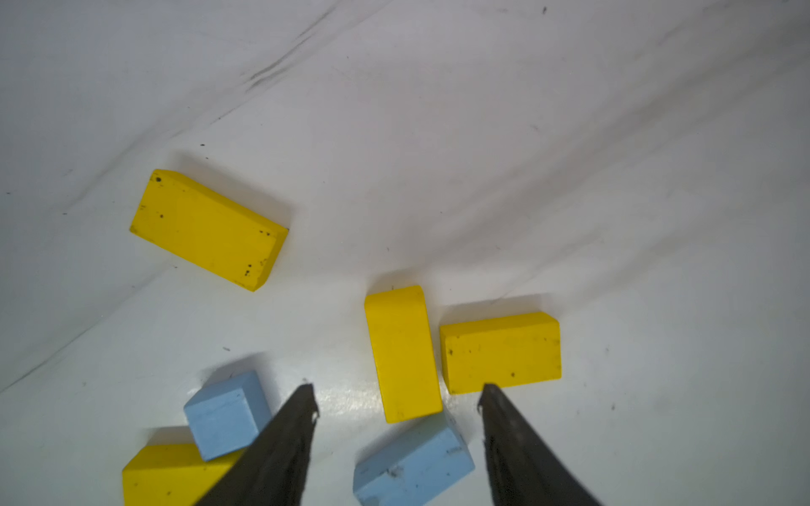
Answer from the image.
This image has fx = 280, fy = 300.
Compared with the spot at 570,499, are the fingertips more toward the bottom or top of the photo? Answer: The fingertips are closer to the top edge than the spot at 570,499.
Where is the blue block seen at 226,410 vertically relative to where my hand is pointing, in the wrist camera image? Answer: The vertical component of the blue block seen at 226,410's offset from the gripper axis, in the wrist image, is 0.042 m down.
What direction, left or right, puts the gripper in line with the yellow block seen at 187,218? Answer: Measured against the claw, the yellow block seen at 187,218 lies left.
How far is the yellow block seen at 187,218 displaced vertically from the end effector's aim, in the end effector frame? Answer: The gripper's vertical error to the yellow block seen at 187,218, expressed in its own frame, is 0.040 m up.
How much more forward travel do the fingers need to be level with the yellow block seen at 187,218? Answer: The remaining forward travel before the fingers are even with the yellow block seen at 187,218 is 0.056 m.
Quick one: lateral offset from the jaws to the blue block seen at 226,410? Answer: The horizontal offset in the image from the tool tip to the blue block seen at 226,410 is 0.083 m left.
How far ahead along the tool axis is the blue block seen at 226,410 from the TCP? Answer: Ignoring sideways offset, the blue block seen at 226,410 is ahead of the fingertips along the approach axis by 0.026 m.
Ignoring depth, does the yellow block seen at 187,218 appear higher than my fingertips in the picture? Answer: Yes.
